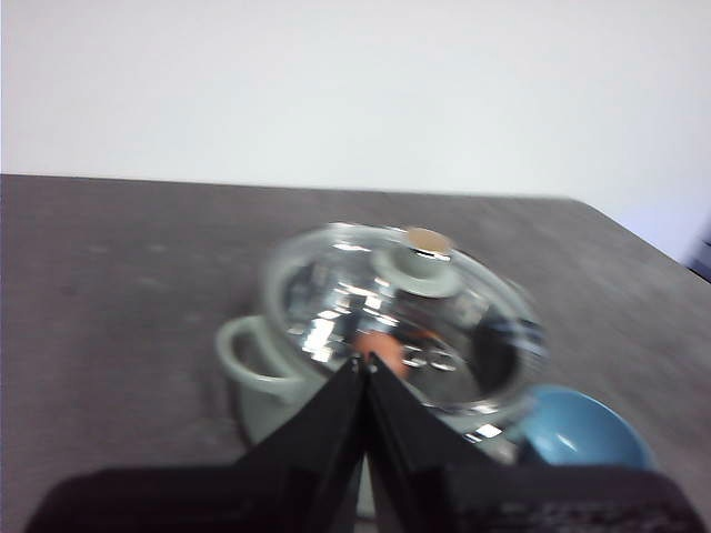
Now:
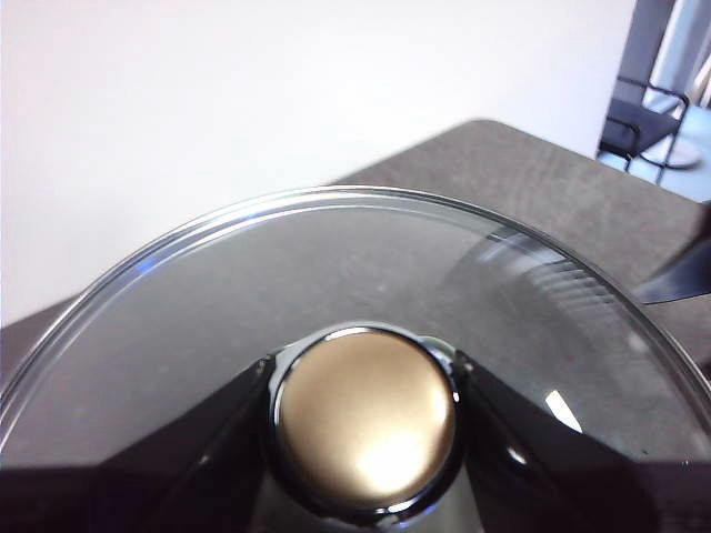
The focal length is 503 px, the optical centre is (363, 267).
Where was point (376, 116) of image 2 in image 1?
[488, 150]
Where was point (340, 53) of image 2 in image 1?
[482, 80]
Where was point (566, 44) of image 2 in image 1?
[672, 170]
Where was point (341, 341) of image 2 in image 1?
moved
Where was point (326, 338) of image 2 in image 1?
moved
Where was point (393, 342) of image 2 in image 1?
moved
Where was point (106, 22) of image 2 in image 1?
out of view
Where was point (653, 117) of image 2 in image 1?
out of view
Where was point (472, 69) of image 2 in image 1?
[584, 150]
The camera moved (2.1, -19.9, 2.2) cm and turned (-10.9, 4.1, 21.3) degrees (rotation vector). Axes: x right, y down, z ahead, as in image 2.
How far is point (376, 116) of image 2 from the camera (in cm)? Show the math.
Match in image 1: (488, 150)
Lens distortion: small
Without the rotation = (488, 150) rotated by (10.9, -4.1, -21.3) degrees = (387, 13)
Shift in y = 13 - 116 = -103 px
Pixels from centre = 13 - 267 = -254 px
Depth = (focal length × move down - pixels from centre × move ahead) / shift = (503 × (-19.9) - (-254) × 2.2) / (-103) = (-10009.7 - (-558.8)) / (-103) = -9450.9 / (-103) = 91.8 cm
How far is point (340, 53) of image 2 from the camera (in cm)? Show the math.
Match in image 1: (482, 80)
Lens distortion: small
Without the rotation = (482, 80) rotated by (10.9, -4.1, -21.3) degrees = (354, -62)
Shift in y = -62 - 53 = -115 px
Pixels from centre = -62 - 267 = -329 px
Depth = (focal length × move down - pixels from centre × move ahead) / shift = (503 × (-19.9) - (-329) × 2.2) / (-115) = (-10009.7 - (-723.8)) / (-115) = -9285.9 / (-115) = 80.7 cm
